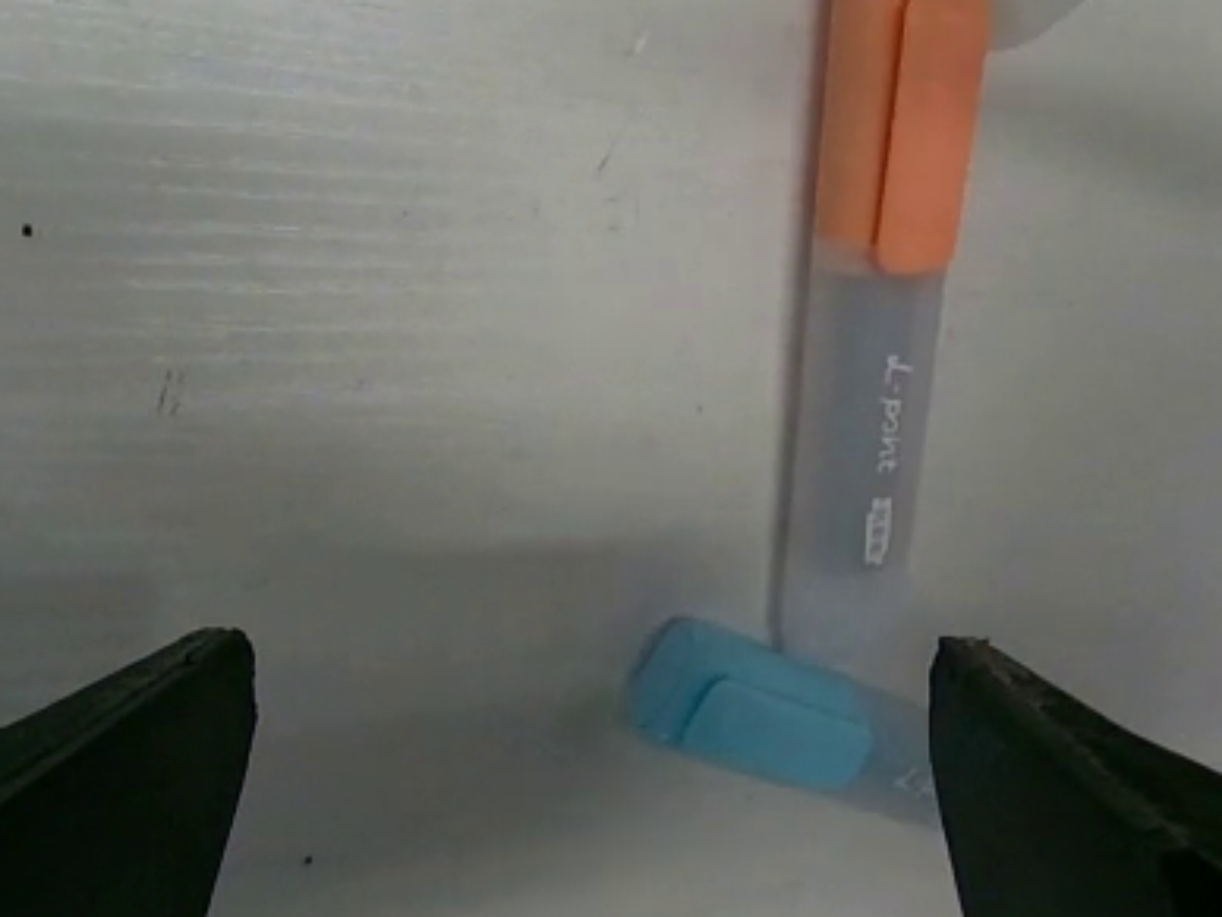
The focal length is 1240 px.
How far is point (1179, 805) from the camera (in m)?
0.09
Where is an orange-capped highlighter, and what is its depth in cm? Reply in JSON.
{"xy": [908, 29], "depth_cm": 17.6}
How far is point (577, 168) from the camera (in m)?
0.18
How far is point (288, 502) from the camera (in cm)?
18.1
